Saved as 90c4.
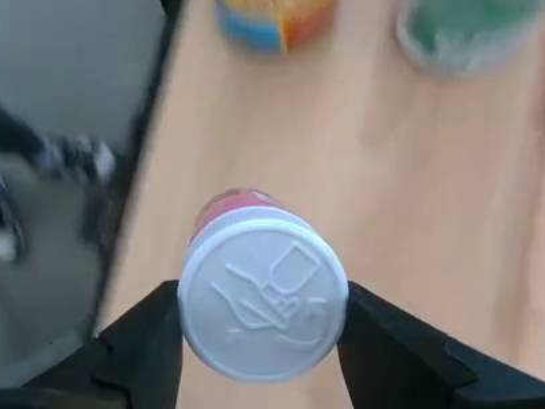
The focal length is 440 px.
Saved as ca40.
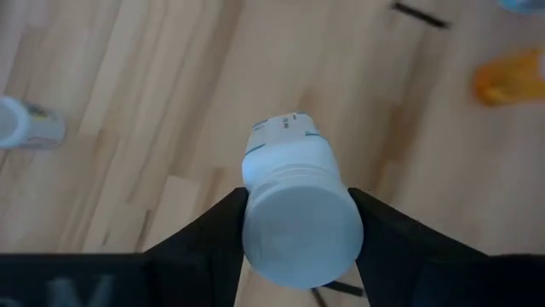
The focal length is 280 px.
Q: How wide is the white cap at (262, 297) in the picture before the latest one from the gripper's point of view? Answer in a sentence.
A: The span of the white cap at (262, 297) in the picture before the latest one from edge to edge is 4 cm.
